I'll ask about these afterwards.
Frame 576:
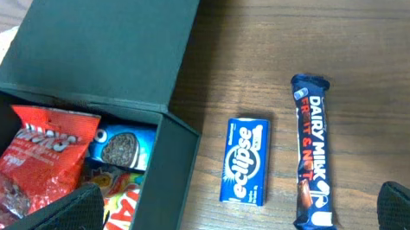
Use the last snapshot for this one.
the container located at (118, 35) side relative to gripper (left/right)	Left.
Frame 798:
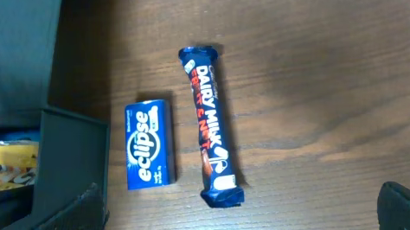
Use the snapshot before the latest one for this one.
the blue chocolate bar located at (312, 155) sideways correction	64 millimeters right.
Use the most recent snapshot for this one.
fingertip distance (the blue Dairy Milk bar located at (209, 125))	149 millimeters.
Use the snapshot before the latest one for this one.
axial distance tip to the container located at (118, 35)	189 millimeters.
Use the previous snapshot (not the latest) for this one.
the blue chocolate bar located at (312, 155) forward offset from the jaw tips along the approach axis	127 millimeters.
